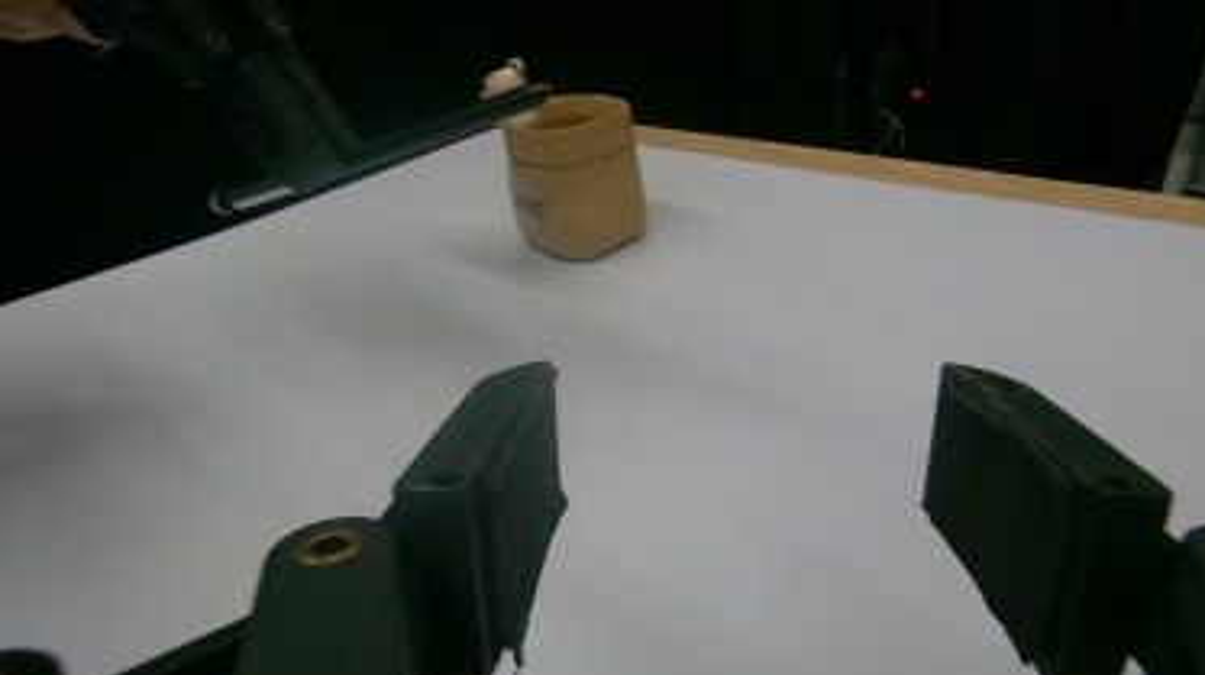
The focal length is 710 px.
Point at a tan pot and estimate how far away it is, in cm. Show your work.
Position in the image: (576, 195)
Endpoints: (510, 189), (637, 167)
Span in pixels = sqrt((637 - 510)^2 + (189 - 167)^2) = 129 px
Physical span: about 7.5 cm
Depth = focal length * physical span / span in pixels = 710 * 7.5 / 129 = 41.3 cm
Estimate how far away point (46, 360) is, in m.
0.379
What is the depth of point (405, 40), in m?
0.814
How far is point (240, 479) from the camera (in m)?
0.280
